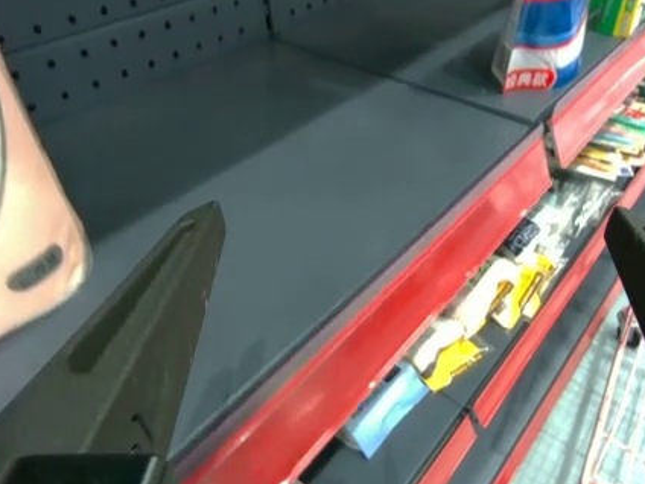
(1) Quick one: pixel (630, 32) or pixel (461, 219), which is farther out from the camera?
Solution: pixel (630, 32)
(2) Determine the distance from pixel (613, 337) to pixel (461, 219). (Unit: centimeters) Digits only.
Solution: 125.1
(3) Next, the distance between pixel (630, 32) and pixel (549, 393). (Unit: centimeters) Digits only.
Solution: 84.7
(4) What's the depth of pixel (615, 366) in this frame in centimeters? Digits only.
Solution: 117.3
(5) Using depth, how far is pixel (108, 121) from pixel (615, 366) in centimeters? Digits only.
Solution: 124.0
